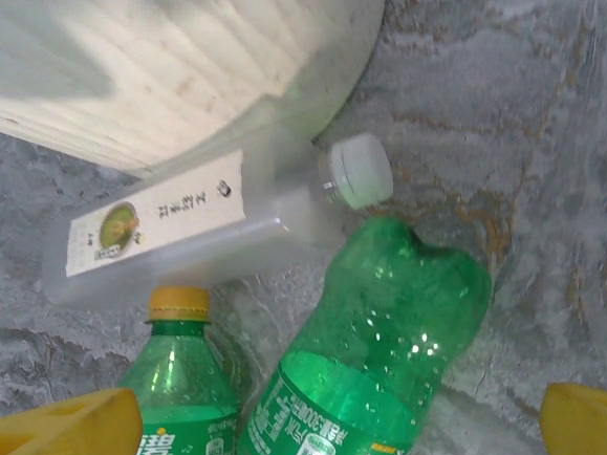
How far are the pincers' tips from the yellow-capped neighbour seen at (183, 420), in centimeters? 11.5 cm in a straight line.
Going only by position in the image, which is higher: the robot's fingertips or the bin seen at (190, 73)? The bin seen at (190, 73) is higher in the image.
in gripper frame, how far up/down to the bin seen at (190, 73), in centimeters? Go 6.7 cm up.
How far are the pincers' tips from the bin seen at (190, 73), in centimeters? 13.8 cm in a straight line.
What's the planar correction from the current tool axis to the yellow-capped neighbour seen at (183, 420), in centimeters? Move 6.8 cm left and 7.0 cm down.
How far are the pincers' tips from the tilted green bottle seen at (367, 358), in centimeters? 4.8 cm in a straight line.
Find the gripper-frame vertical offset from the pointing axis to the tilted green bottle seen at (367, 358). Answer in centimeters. The gripper should go 2.1 cm down.
